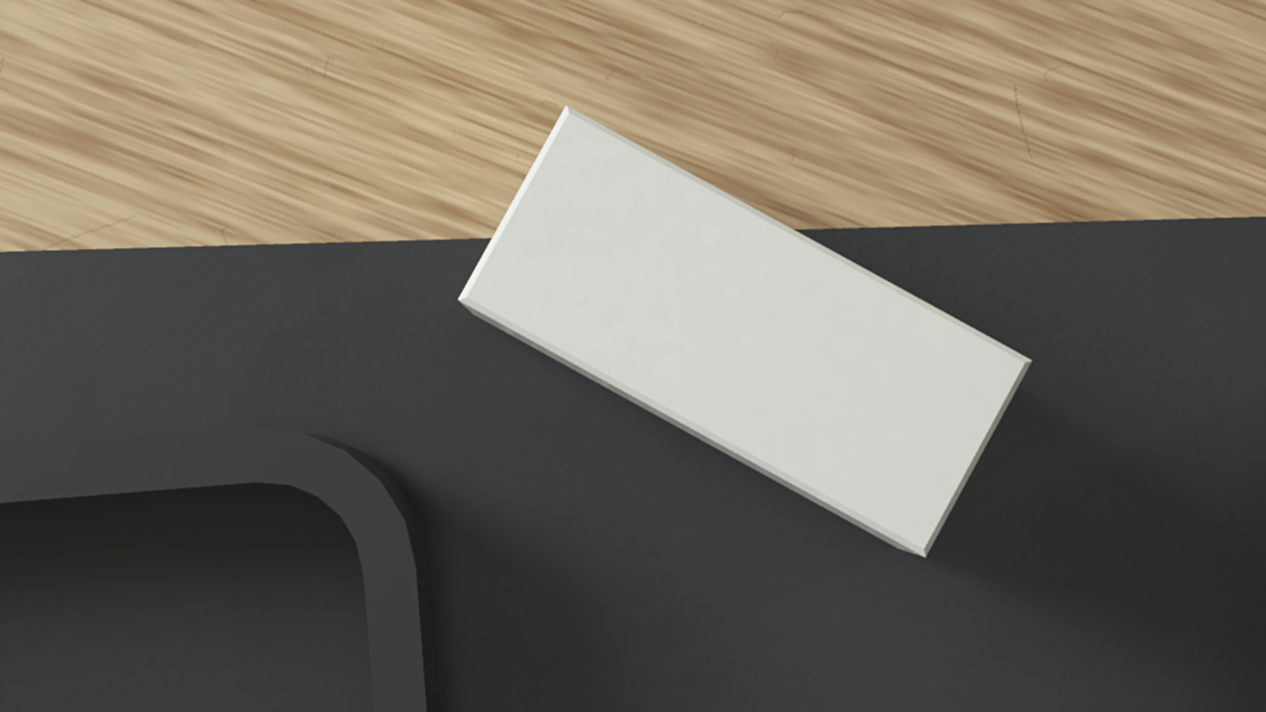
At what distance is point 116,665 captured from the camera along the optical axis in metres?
0.300

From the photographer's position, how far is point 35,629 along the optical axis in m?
0.300

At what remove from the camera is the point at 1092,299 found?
306mm

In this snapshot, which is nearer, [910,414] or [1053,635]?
[910,414]

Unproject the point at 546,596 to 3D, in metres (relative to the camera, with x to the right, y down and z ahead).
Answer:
(-0.012, 0.034, 0.303)

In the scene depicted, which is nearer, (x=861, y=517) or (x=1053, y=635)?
(x=861, y=517)

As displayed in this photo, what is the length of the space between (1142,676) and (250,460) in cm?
12.9

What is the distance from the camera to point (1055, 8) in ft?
1.018

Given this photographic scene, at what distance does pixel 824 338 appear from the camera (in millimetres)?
275

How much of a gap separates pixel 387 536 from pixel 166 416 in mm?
42

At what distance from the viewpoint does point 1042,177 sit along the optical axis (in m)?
0.309

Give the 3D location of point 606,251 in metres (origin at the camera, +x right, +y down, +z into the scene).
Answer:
(-0.003, -0.014, 0.276)

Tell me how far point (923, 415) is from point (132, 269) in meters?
0.116

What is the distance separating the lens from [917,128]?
0.309m

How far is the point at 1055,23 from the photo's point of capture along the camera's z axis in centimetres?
31.0

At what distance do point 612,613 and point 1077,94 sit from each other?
3.99 inches

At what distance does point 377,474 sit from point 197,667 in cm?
4.0

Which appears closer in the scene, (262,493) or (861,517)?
(861,517)

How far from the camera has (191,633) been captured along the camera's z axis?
300 mm

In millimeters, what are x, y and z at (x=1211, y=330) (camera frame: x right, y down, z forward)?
(83, -4, 305)

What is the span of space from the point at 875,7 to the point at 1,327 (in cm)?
13.5
